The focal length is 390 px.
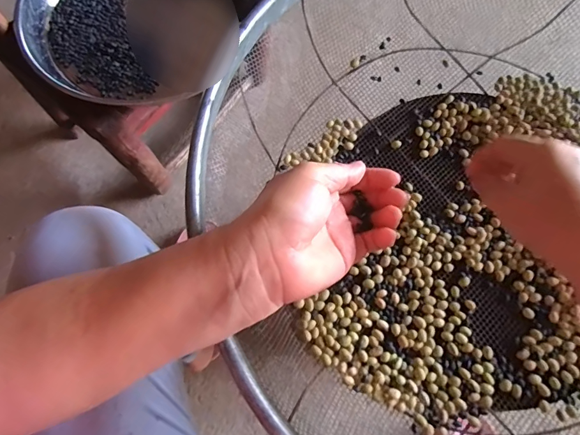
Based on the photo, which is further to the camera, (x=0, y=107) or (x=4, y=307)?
(x=0, y=107)

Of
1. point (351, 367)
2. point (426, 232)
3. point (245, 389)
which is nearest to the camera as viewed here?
point (245, 389)

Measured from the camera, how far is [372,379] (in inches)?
13.50

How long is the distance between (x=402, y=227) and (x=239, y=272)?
214 millimetres

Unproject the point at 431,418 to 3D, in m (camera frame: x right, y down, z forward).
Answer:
(0.112, 0.161, 0.346)

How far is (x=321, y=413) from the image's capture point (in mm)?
700

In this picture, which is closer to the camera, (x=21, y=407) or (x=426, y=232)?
(x=21, y=407)

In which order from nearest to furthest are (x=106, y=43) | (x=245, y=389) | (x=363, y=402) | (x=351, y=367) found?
(x=245, y=389) < (x=351, y=367) < (x=106, y=43) < (x=363, y=402)

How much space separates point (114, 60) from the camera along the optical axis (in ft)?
1.611

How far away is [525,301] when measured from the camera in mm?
384

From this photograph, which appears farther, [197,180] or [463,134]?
[463,134]

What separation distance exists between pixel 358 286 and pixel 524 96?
268 mm

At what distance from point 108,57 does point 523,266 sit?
54.2 cm

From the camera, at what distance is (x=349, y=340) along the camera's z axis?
349 mm

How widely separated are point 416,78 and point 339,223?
23.0cm

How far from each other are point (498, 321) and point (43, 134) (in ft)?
2.813

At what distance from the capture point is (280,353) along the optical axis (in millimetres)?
726

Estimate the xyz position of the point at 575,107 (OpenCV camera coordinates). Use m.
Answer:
(0.294, -0.117, 0.426)

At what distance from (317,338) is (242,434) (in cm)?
42.4

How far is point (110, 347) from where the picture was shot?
0.717ft

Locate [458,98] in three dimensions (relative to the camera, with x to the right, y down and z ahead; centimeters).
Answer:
(17.5, -12.7, 41.7)

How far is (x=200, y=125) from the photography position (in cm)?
29.0

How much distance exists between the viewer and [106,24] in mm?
510
